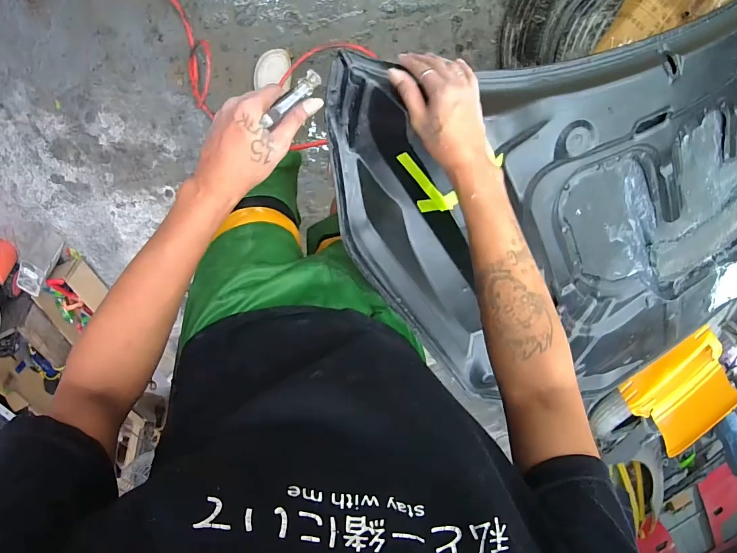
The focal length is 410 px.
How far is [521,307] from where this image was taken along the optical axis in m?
0.36

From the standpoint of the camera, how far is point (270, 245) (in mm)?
571

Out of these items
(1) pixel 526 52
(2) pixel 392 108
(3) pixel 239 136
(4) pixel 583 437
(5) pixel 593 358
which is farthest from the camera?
(1) pixel 526 52

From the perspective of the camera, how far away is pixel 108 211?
1301mm

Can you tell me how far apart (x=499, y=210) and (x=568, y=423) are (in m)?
0.21

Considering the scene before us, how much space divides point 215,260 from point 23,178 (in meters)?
1.33

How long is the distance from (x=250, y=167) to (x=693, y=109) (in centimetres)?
73.2

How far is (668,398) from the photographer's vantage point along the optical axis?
50.56 inches

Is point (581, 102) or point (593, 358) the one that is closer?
point (581, 102)

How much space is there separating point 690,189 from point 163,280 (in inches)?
36.69

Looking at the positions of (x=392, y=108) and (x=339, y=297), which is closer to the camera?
(x=392, y=108)

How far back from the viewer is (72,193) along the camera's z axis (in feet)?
4.06

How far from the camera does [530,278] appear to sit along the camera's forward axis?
0.37 meters

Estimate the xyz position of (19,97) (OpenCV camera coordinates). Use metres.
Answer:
(-1.213, -0.604, 0.945)

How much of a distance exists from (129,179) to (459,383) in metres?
1.24

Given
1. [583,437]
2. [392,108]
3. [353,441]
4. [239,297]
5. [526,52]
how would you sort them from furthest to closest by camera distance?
[526,52], [239,297], [392,108], [583,437], [353,441]

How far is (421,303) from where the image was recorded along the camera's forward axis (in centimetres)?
63.6

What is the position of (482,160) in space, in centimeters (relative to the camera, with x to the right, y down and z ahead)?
(11.9, -11.7, 40.2)

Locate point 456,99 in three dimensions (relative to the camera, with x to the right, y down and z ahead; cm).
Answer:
(9.3, -18.0, 38.8)

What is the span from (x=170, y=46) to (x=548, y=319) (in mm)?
1207

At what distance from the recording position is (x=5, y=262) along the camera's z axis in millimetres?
1259

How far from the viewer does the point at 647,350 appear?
0.90 meters

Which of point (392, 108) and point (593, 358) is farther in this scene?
point (593, 358)
